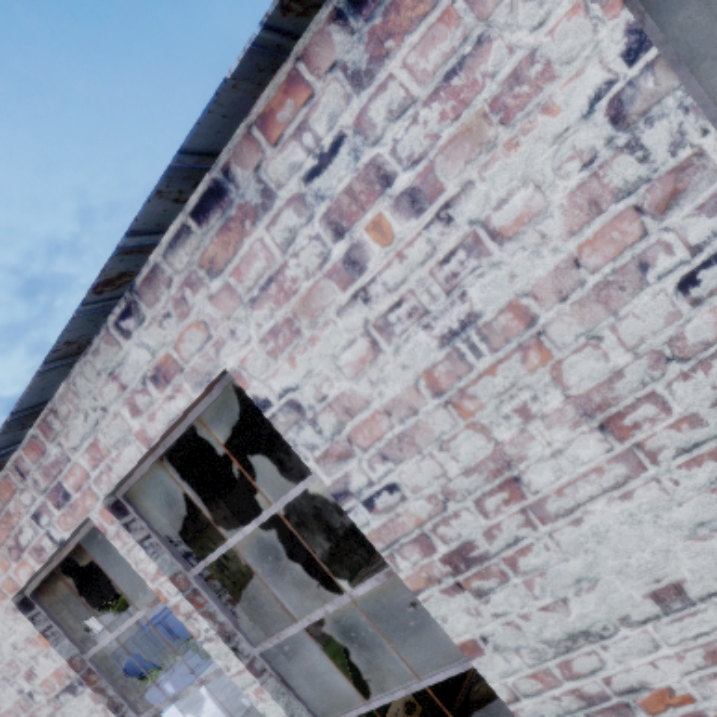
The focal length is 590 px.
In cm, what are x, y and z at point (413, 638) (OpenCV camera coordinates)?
(95, 485, 975)

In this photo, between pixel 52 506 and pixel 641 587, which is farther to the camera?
pixel 52 506

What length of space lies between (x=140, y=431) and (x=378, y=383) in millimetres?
1818

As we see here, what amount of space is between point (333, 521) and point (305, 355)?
15573mm

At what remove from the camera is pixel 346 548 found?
694 inches

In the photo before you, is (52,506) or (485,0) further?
(52,506)

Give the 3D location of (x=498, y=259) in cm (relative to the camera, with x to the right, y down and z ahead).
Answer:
(63, -43, 265)

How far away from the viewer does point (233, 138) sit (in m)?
3.11

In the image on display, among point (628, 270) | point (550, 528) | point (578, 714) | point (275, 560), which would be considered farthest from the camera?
point (275, 560)

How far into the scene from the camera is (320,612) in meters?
3.97

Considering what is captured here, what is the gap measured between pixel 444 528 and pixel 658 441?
1232 mm

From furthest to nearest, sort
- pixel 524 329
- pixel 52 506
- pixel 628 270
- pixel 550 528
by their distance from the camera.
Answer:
pixel 52 506, pixel 550 528, pixel 524 329, pixel 628 270

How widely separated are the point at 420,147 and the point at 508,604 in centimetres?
238

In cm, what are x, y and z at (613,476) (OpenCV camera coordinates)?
(121, 56, 264)

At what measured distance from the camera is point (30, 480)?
15.7ft

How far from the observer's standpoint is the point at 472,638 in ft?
10.8

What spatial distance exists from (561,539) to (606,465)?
489 millimetres

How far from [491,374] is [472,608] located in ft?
4.67

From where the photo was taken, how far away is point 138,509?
4560 millimetres

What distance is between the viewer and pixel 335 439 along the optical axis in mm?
3339

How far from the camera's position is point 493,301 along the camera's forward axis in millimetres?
2706

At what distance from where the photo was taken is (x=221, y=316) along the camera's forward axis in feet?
11.3

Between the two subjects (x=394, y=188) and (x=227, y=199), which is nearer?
(x=394, y=188)
